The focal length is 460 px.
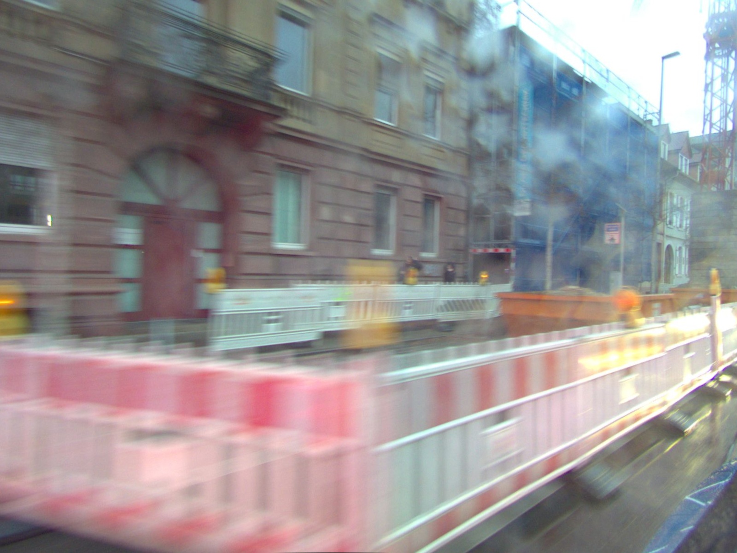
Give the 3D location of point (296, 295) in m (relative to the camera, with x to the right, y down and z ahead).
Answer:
(-1.22, 0.31, 7.71)

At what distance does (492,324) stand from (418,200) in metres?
4.71

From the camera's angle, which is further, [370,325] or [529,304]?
[370,325]

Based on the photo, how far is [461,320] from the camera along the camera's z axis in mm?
12827

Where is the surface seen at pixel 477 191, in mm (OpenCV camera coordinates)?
(3800, -2849, 16331)

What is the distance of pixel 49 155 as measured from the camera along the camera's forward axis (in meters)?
7.25

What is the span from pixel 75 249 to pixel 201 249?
2.72 meters

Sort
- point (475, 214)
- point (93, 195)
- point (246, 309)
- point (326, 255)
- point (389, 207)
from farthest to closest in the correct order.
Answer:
point (475, 214) > point (389, 207) > point (326, 255) > point (93, 195) > point (246, 309)

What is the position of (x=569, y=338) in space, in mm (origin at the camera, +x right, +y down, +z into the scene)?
(3013, 894, 7157)

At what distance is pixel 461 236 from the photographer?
15.5 metres

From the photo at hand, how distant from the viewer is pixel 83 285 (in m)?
7.46

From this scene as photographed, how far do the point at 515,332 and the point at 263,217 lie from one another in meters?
5.65

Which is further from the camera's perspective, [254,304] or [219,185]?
[219,185]

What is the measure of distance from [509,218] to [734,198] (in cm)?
1042

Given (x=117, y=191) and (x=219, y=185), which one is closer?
(x=117, y=191)

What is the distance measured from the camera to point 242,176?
9613 millimetres

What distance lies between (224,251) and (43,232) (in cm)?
360

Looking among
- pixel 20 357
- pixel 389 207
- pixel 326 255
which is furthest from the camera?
pixel 389 207

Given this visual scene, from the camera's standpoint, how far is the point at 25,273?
22.7ft

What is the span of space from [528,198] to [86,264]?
12266mm

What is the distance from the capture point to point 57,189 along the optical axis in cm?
724

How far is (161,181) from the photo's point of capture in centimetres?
912

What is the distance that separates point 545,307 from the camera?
7209mm
